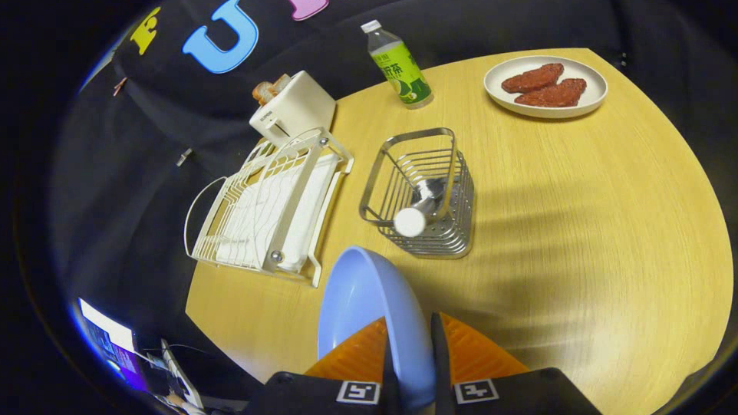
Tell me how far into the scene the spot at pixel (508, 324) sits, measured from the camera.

16.3 cm

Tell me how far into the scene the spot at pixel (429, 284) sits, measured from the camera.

23.3 cm

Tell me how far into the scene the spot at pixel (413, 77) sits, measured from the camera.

36.3 cm

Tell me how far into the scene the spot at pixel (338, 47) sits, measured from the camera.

55.2 cm

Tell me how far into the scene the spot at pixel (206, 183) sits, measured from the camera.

99.0 cm

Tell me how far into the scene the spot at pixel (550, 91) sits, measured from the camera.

25.4 cm

